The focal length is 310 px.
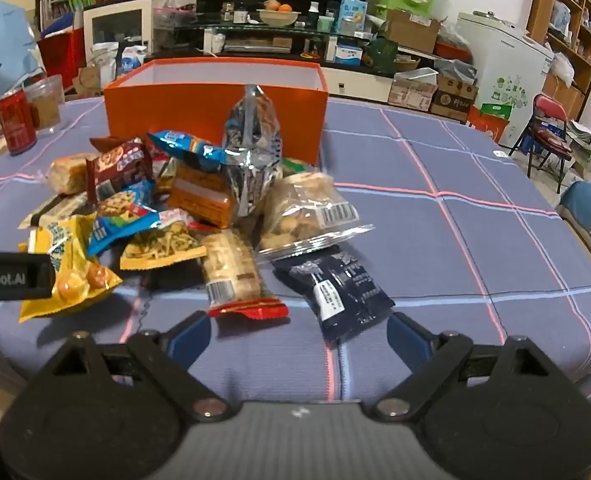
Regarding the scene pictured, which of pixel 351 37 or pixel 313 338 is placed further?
pixel 351 37

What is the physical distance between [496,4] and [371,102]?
1.550 m

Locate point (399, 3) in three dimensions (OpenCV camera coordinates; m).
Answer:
(0.637, -1.490, 1.460)

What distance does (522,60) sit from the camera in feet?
4.417

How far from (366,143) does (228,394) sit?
421mm

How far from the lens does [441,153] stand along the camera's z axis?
19.47 inches

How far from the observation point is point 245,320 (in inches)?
8.86

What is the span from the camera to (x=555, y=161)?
1.638 m

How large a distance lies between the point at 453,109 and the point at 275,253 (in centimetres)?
185.7

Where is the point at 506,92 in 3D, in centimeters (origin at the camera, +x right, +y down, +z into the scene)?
(135.5, -96.3, 151.3)

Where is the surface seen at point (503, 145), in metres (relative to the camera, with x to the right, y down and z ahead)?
(1.437, -0.658, 1.749)

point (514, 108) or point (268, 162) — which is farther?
point (514, 108)

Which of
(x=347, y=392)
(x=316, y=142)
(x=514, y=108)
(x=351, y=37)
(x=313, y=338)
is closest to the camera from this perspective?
(x=347, y=392)

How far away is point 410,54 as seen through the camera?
151.7cm

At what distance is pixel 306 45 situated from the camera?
153.2 cm

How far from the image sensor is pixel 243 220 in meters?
0.277

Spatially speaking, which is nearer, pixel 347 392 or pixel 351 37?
pixel 347 392

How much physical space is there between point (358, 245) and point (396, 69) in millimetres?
1641

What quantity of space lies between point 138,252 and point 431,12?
241.4 cm

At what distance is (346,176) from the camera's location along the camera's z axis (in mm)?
392

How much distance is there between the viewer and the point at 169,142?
23.9cm

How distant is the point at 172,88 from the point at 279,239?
0.230m

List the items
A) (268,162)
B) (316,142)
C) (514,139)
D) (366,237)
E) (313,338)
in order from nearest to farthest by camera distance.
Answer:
(313,338) < (268,162) < (366,237) < (316,142) < (514,139)
